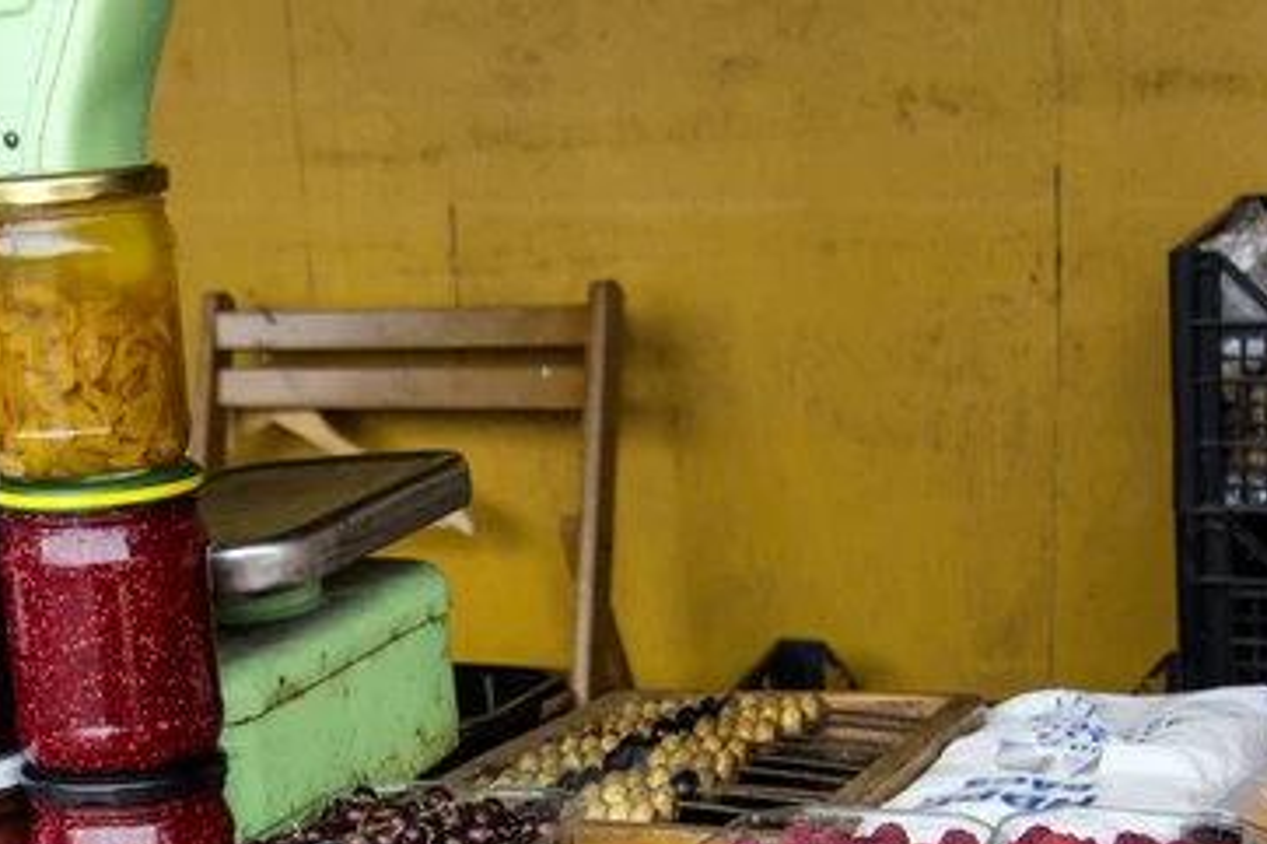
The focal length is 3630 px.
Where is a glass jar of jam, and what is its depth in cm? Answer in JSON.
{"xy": [71, 323], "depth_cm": 150.8}
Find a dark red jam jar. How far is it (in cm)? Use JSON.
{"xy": [110, 621], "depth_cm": 151.5}
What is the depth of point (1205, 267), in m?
2.15
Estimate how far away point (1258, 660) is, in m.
2.17
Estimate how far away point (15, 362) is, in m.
1.52
